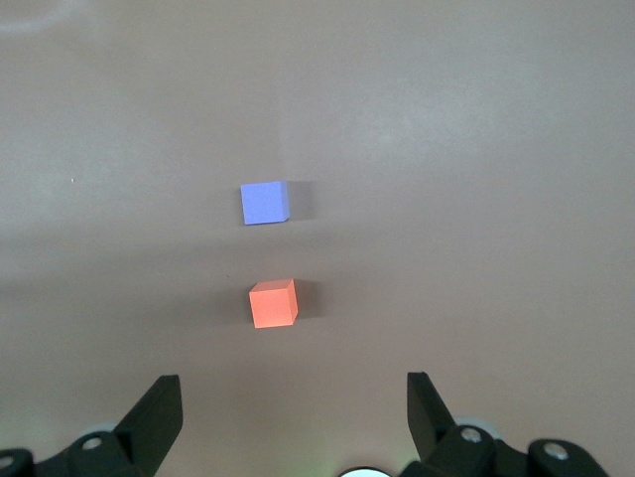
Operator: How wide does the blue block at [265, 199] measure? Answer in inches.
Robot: 2.6 in.
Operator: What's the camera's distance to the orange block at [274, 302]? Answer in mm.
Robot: 598 mm.
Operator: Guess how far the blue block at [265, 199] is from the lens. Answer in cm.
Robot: 56.9 cm.
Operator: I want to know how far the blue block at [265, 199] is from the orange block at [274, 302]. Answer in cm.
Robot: 16.0 cm.
